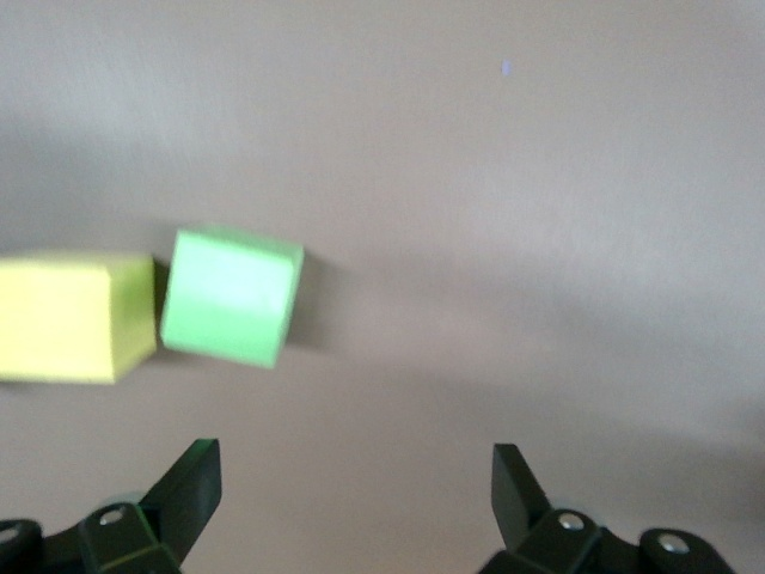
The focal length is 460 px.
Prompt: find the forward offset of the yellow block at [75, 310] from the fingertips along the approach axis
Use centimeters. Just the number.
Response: 8.0

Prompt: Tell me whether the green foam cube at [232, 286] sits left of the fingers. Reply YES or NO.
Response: YES

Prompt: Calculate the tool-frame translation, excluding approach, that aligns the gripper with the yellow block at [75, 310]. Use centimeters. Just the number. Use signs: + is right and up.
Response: [-15.2, 4.6]

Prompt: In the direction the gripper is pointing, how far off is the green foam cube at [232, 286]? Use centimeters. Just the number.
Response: 8.5

